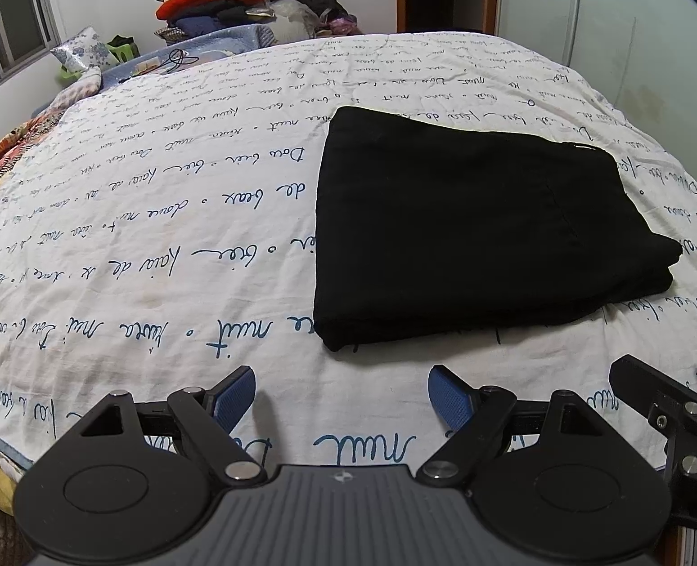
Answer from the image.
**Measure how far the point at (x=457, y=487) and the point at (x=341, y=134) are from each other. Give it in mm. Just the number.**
277

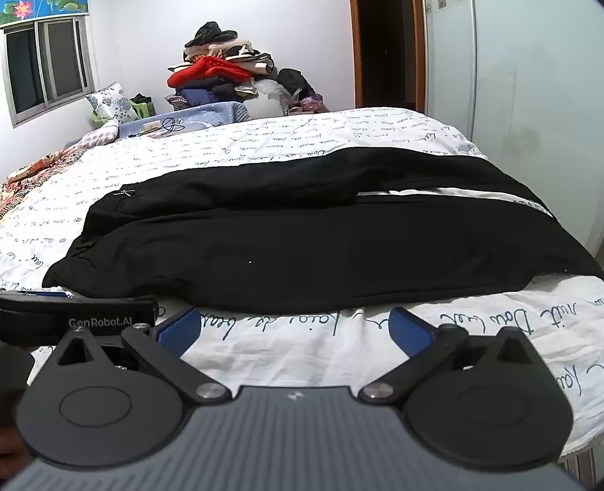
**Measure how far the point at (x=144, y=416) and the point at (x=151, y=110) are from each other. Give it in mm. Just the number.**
3290

